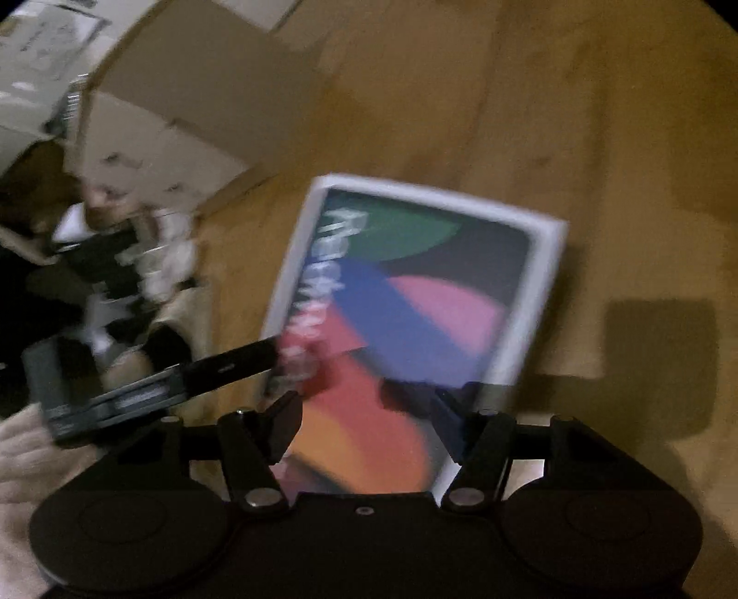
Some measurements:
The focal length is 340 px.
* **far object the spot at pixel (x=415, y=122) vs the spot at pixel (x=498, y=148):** the spot at pixel (x=415, y=122)
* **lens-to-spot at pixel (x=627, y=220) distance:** 7.4 inches
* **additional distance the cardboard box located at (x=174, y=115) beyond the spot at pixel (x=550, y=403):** 7.3 inches
